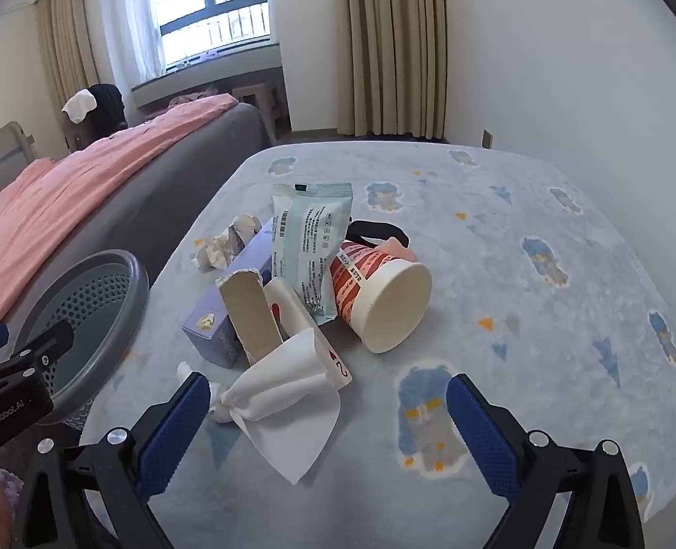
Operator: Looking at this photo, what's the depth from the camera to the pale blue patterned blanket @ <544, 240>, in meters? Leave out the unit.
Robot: 0.314
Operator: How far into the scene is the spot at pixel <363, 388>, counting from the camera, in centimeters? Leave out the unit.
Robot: 20.1
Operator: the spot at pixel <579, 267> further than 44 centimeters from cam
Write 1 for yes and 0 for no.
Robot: 0
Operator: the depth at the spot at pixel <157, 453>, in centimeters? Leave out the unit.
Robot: 5.9
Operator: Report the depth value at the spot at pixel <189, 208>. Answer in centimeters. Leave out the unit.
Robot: 67.5
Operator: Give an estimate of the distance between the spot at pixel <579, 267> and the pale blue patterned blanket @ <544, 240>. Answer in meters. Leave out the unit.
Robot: 0.060
